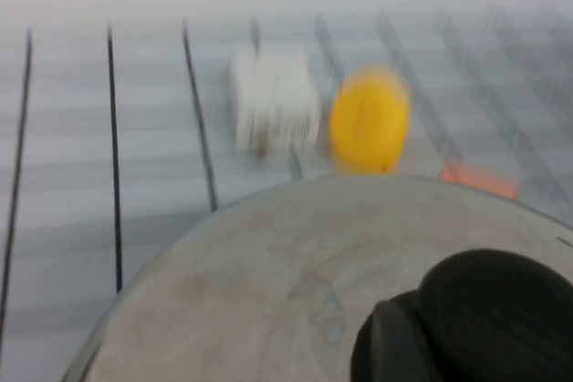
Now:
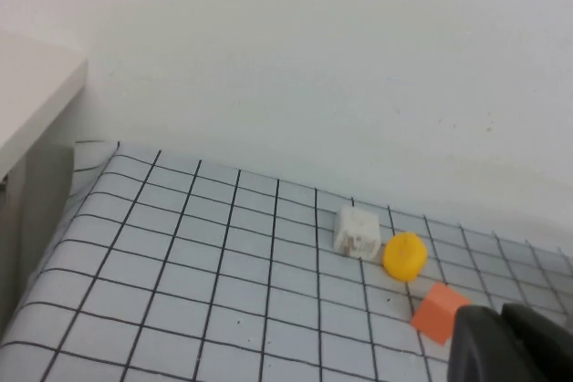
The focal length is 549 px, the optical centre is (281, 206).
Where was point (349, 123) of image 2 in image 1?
out of view
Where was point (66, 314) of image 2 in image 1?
out of view
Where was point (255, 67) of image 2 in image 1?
out of view
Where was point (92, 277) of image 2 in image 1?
out of view
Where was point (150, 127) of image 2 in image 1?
out of view
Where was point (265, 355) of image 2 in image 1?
out of view
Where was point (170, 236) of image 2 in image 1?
out of view
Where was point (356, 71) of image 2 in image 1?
out of view
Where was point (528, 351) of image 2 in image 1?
on the gripper
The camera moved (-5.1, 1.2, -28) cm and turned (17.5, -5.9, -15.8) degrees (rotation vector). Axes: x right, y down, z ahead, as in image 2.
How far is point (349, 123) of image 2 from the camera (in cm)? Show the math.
In image 1: out of view, so can't triangulate
Depth ≈ 66.3 cm
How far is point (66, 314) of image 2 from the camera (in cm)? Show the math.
In image 1: out of view, so can't triangulate
Depth ≈ 40.9 cm
